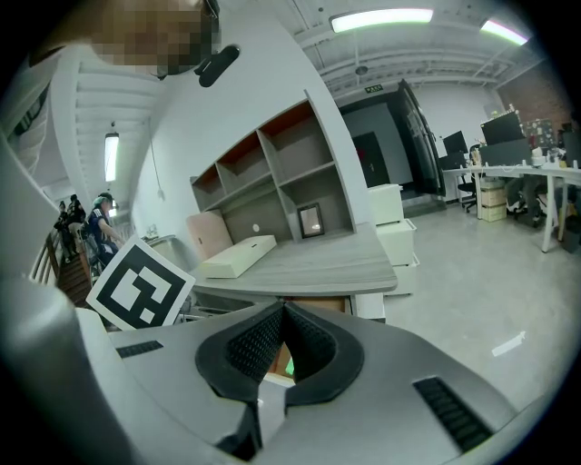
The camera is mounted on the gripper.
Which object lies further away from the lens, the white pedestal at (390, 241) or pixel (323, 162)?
The white pedestal at (390, 241).
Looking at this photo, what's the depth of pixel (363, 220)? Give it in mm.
578 mm.
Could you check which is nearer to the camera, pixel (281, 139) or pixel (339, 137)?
Pixel (339, 137).
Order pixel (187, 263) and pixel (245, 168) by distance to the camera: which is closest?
Pixel (245, 168).
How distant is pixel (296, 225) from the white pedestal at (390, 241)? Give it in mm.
646 mm.
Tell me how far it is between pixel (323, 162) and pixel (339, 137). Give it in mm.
130 mm.
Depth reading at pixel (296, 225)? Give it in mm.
647 mm.
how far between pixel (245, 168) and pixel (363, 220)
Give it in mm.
689 mm.
